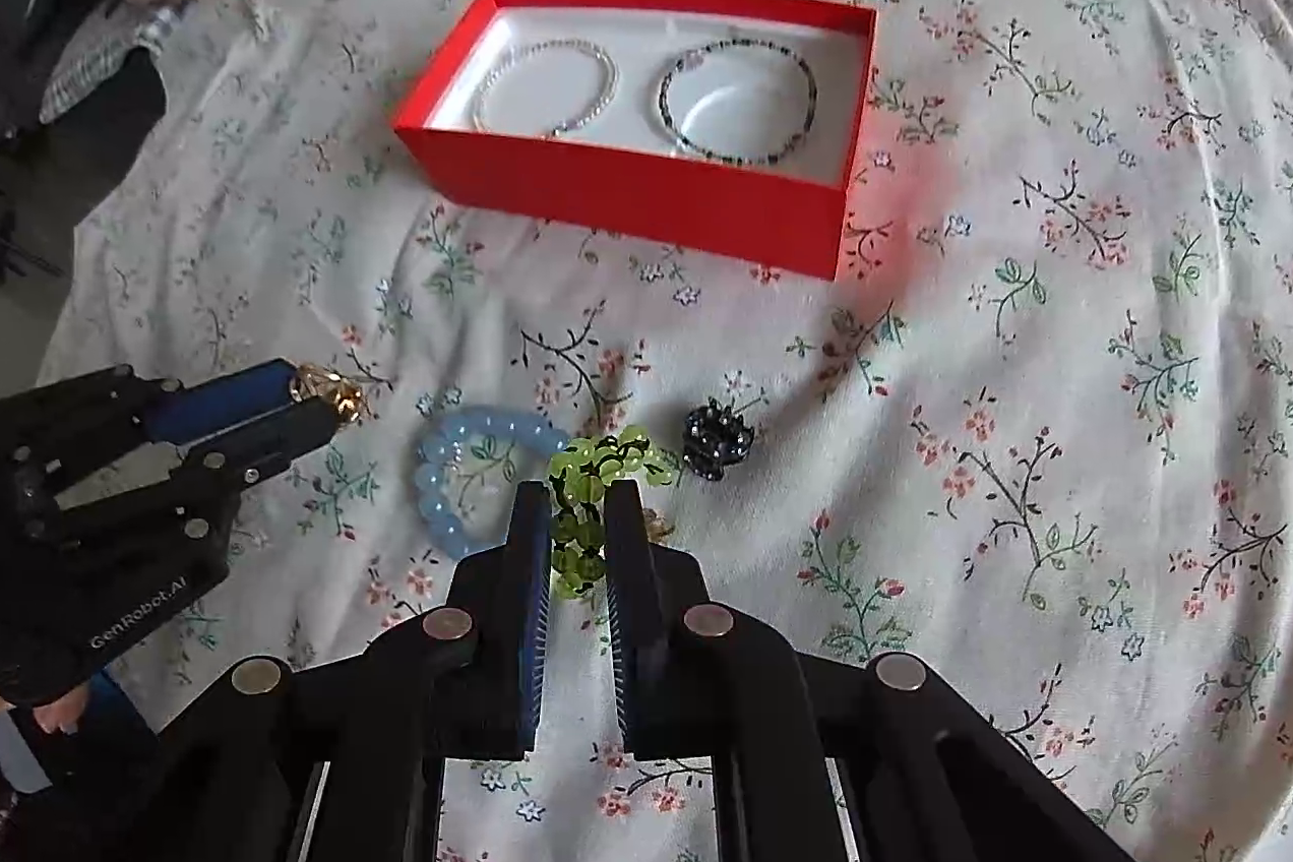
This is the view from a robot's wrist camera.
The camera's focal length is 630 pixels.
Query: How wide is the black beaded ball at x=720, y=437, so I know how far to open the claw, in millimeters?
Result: ~24 mm
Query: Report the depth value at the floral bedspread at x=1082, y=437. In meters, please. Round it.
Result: ~0.16 m
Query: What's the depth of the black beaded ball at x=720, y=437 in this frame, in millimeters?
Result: ~202 mm
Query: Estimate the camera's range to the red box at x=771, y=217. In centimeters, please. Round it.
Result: ~20 cm
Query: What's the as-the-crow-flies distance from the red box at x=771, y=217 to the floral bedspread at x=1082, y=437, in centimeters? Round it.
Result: ~14 cm
